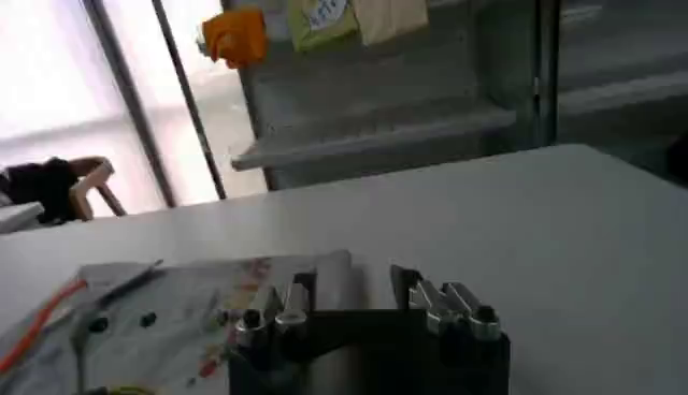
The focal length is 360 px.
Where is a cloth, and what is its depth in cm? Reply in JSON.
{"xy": [320, 18], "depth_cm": 98.6}
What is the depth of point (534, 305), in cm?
26.2
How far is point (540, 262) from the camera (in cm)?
30.7
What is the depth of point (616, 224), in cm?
33.6
